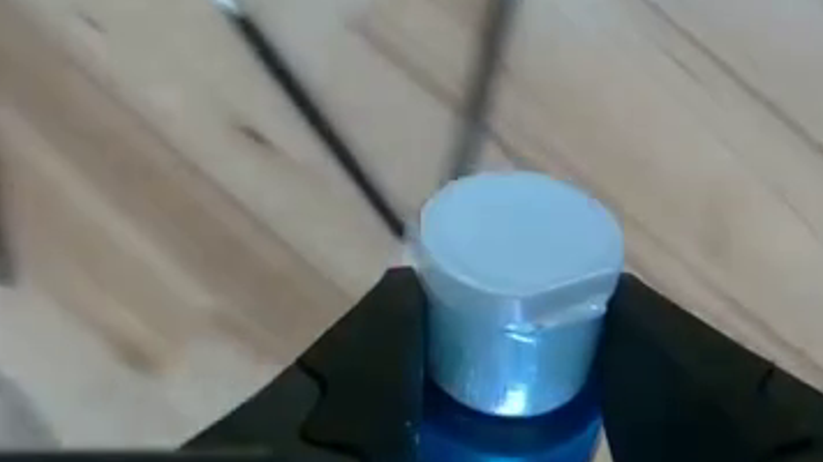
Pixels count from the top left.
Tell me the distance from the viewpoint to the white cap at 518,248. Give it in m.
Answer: Depth: 0.096 m.
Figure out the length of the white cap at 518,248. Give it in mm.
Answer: Approximately 33 mm.
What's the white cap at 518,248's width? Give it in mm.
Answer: Something like 23 mm.
